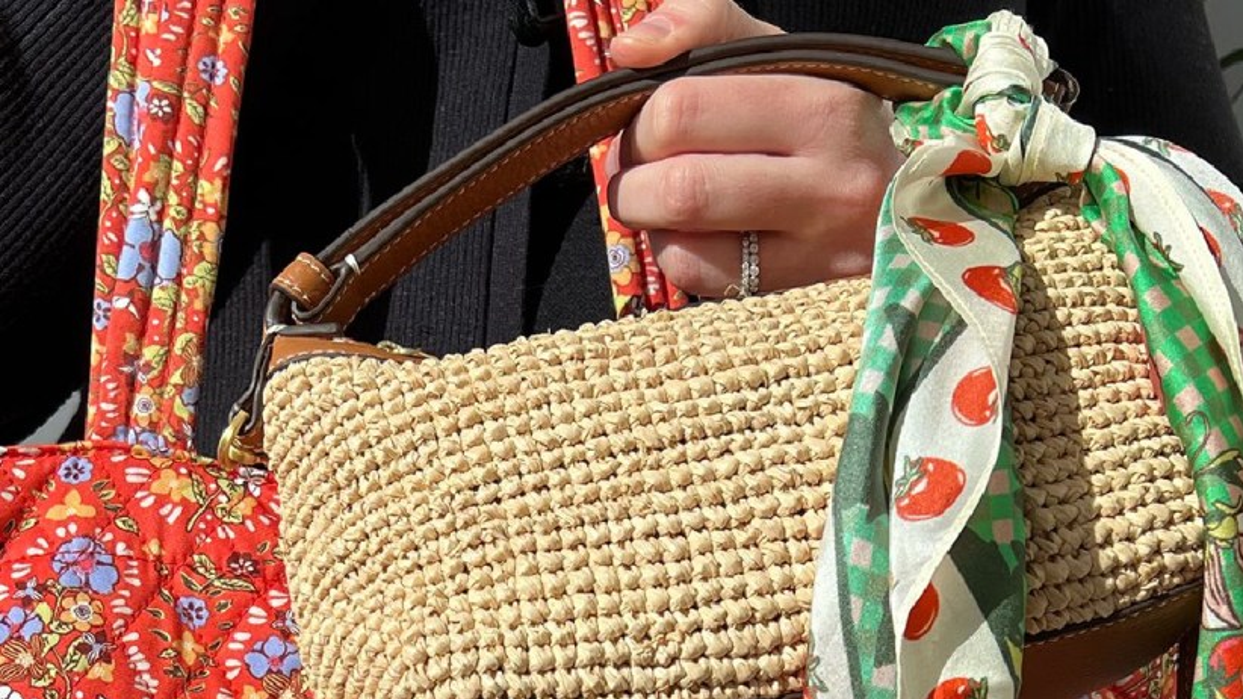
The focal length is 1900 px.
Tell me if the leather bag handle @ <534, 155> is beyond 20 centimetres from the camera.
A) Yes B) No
A
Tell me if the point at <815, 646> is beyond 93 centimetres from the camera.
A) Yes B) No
B
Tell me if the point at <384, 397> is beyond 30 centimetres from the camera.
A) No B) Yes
B
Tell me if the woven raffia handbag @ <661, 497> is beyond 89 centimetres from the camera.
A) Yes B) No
B
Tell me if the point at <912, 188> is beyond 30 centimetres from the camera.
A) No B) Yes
B
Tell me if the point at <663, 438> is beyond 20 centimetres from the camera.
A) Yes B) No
A
